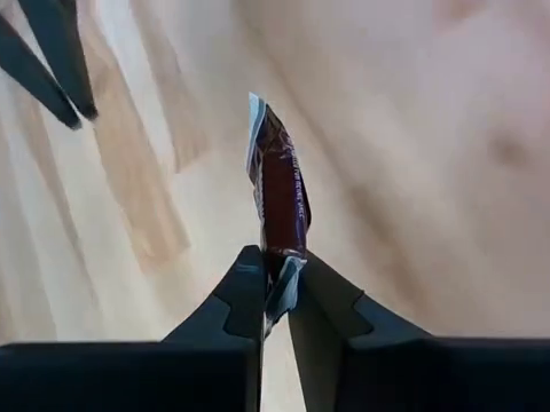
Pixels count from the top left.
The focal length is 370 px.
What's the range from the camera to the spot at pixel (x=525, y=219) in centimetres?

16.7

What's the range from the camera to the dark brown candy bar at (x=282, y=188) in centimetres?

9.4

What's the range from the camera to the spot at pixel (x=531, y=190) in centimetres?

16.7

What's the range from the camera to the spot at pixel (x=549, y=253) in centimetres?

16.3

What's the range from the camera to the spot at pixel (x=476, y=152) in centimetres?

17.6

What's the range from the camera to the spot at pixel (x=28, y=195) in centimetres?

28.9

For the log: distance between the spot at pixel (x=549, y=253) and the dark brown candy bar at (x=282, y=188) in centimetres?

13.4

